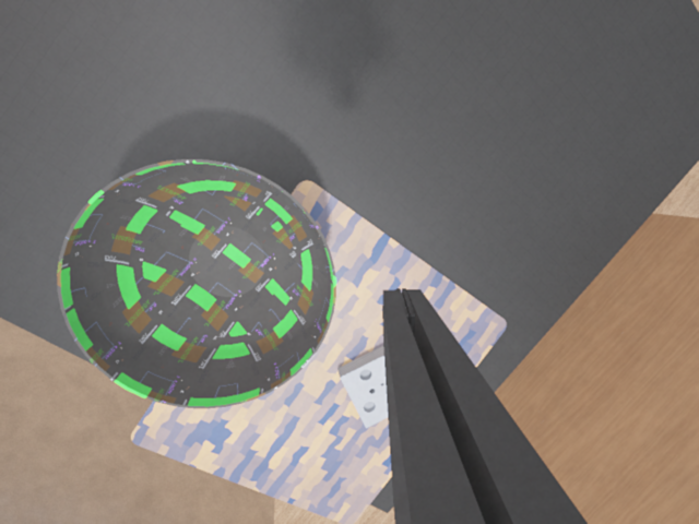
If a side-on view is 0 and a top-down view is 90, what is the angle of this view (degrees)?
72°.
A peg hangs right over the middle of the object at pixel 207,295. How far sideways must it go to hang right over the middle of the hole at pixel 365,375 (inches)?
9 in.
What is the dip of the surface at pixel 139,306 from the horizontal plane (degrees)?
54°.
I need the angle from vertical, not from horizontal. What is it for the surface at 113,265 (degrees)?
28°.
